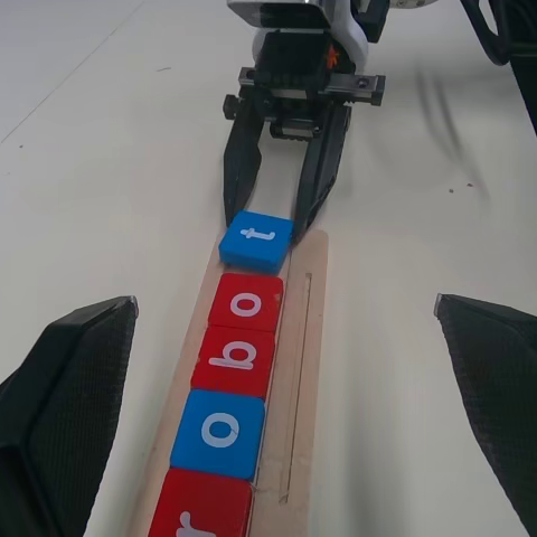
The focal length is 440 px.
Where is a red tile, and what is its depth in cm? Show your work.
Location: (198, 503)
Endpoints: (158, 501), (247, 517)
Size in pixels = sqrt((247 - 158)**2 + (517 - 501)**2) = 90 px
Physical size ~ 3.2 cm
Distance from the camera = focal length * physical size / size in pixels = 440 * 3.2 / 90 = 15.6 cm
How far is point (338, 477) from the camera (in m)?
0.165
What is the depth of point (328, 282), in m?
0.224
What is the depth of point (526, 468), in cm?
7.1
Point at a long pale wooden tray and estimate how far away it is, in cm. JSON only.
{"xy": [280, 511], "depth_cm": 15.8}
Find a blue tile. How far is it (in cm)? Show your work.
Location: (218, 439)
Endpoints: (179, 426), (260, 440)
Size in pixels = sqrt((260 - 179)**2 + (440 - 426)**2) = 82 px
Physical size ~ 3.2 cm
Distance from the camera = focal length * physical size / size in pixels = 440 * 3.2 / 82 = 17.2 cm
